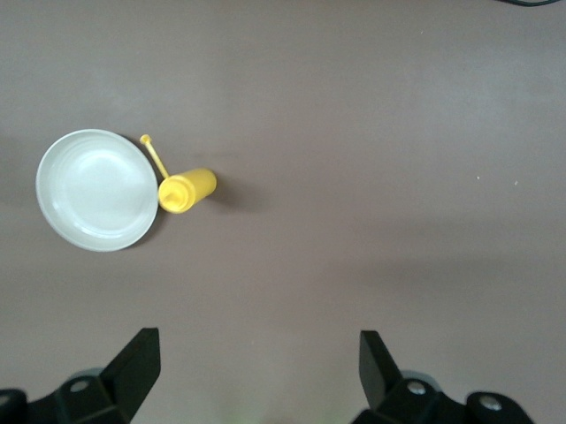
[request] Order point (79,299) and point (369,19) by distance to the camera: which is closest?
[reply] point (369,19)
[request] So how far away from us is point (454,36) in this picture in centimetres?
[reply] 52.5
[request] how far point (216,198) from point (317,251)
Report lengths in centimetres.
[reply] 19.5
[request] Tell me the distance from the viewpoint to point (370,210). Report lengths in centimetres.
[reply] 58.0
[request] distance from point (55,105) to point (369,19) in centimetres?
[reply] 51.7
